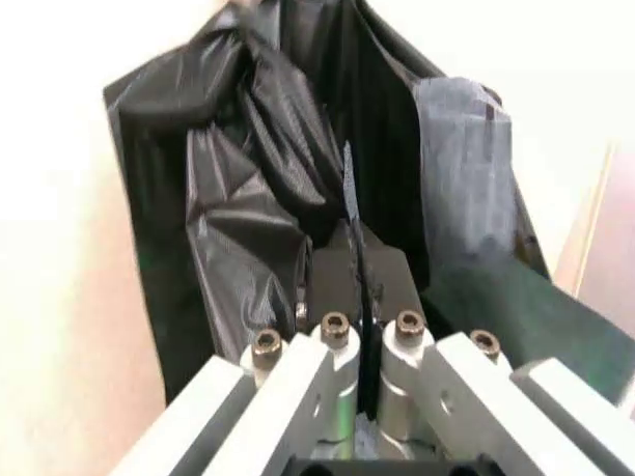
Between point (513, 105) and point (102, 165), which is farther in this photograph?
point (513, 105)

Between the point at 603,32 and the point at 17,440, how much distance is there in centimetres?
77.1

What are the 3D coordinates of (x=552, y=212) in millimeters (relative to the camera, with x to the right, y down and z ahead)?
(388, -32, 544)

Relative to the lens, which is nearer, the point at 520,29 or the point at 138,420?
the point at 138,420

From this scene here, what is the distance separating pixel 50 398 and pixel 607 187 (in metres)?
0.819

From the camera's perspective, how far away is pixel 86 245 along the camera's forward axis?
25.5 cm

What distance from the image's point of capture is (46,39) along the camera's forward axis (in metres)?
0.215

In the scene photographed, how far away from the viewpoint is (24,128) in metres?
0.221

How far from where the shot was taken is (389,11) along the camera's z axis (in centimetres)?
31.8

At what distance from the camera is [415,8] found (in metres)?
0.331

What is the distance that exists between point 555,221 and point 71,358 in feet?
2.207

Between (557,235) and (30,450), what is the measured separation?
0.730m

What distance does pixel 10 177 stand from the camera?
22.4cm

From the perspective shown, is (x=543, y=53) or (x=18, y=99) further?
(x=543, y=53)

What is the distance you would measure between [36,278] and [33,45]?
121 millimetres

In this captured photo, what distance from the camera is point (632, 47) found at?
1.714 ft

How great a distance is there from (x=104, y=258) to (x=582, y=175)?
2.263 ft

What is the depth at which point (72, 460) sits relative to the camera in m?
0.292

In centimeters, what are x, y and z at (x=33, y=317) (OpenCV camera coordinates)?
(-21.3, 4.5, 25.1)

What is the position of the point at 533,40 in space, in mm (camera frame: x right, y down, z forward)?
(276, -188, 420)

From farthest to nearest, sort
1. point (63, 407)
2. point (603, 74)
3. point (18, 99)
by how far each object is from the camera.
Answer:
1. point (603, 74)
2. point (63, 407)
3. point (18, 99)

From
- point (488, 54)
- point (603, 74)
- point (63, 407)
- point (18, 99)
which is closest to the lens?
point (18, 99)

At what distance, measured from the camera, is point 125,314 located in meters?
0.281
